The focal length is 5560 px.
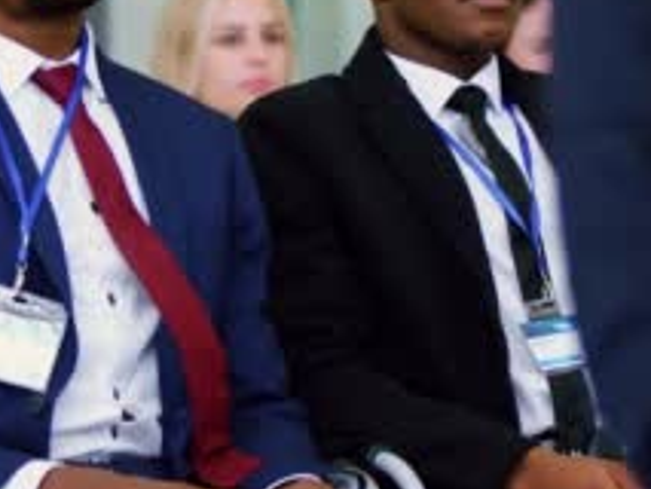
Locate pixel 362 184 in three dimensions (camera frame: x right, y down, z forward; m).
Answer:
(0.06, -0.10, 9.14)

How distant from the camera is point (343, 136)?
366 inches

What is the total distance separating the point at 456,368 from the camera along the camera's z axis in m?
9.03

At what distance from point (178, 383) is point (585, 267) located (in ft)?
14.3

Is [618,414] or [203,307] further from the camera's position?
[203,307]

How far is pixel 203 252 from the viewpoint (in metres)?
8.64

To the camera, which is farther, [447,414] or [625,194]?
[447,414]

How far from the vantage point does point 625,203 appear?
13.2 ft

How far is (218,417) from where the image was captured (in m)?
8.52

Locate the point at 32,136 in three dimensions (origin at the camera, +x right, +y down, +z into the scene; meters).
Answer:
(-0.45, -0.17, 8.53)

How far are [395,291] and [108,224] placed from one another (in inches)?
31.2

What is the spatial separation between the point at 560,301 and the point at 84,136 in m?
1.03

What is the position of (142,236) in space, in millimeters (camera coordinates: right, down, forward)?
(-277, -12, 8411)

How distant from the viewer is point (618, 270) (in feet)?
13.3

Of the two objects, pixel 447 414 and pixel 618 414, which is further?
pixel 447 414

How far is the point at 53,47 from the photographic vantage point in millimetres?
8675

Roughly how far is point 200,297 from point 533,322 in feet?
2.60

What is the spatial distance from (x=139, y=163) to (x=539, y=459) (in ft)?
2.56

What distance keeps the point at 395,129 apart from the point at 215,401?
94 centimetres

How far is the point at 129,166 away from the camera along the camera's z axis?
8.68 meters

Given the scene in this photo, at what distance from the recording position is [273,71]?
44.2 ft
